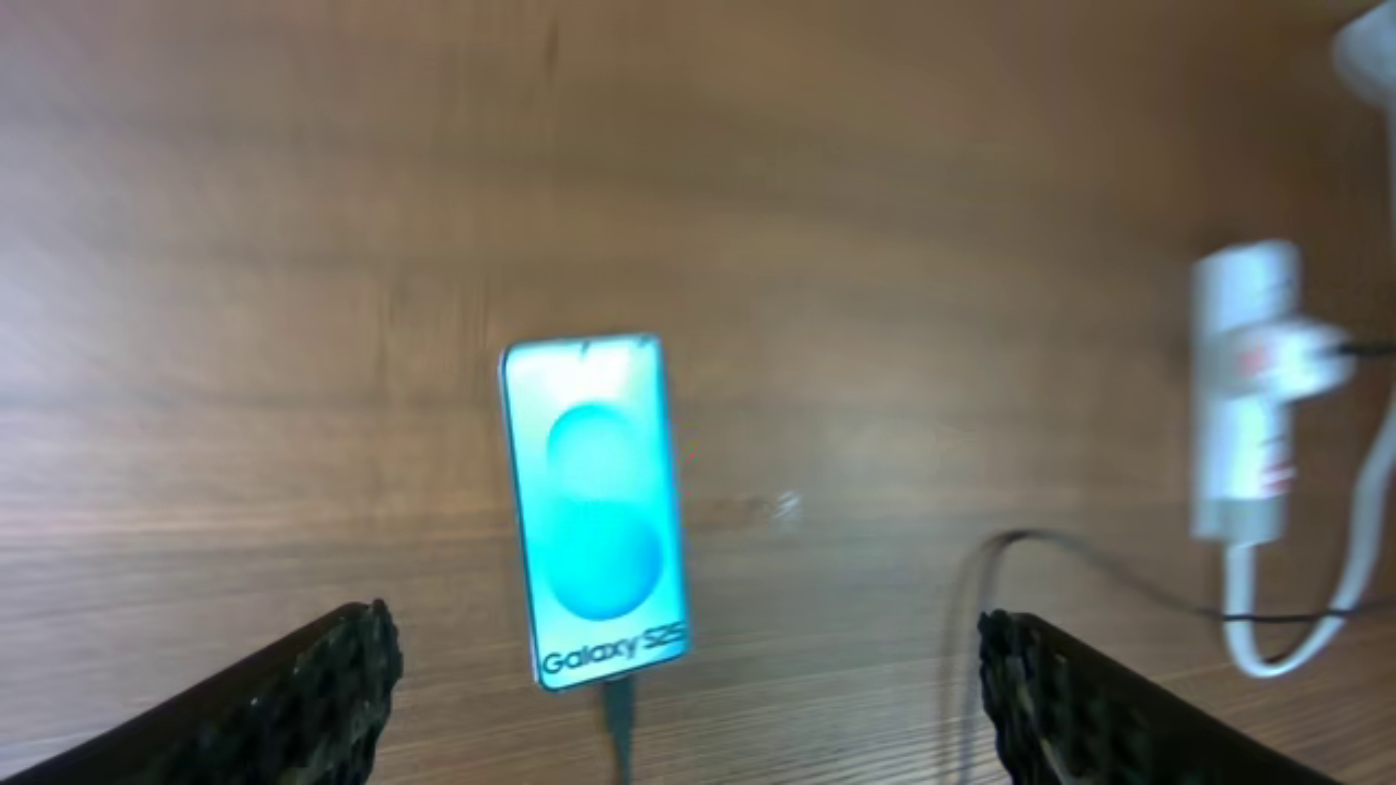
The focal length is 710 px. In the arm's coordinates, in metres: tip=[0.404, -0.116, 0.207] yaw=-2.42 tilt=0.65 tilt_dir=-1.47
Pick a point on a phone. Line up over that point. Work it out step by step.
Phone: at (583, 382)
Spot straight below the gripper: (482, 503)
Error right in the picture ≈ 0.039 m
Error up in the picture ≈ 0.050 m
Picture right, in the arm's axes = (cos(yaw), sin(yaw)) = (cos(-2.42), sin(-2.42)) = (-0.751, -0.661)
Picture up, in the arm's axes = (-sin(yaw), cos(yaw)) = (0.661, -0.751)
Move = error right * picture right + error up * picture up = 0.039 * (-0.751, -0.661) + 0.050 * (0.661, -0.751) = (0.004, -0.063) m
Goal = tip + move = (0.404, -0.116) + (0.004, -0.063) = (0.408, -0.179) m
Length of the move = sqrt(0.004^2 + (-0.063)^2) = 0.063 m
Already lined up (within 0.02 m)? 0.063 >= 0.02, so no
